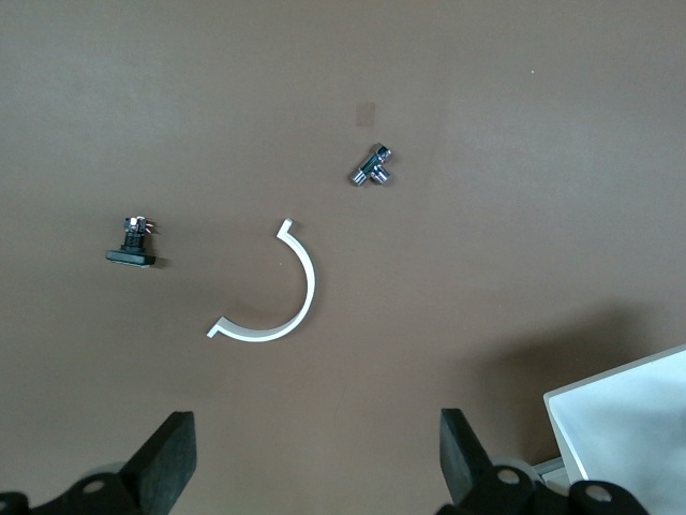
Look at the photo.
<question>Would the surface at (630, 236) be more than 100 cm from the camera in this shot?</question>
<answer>no</answer>
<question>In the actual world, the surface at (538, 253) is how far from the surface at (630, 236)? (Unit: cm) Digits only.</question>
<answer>12.4</answer>
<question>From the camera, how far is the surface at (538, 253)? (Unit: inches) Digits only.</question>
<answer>22.0</answer>
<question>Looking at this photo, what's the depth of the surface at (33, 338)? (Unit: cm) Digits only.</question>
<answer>59.0</answer>
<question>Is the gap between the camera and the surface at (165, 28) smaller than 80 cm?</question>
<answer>yes</answer>
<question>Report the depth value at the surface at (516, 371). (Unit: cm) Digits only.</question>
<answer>59.2</answer>
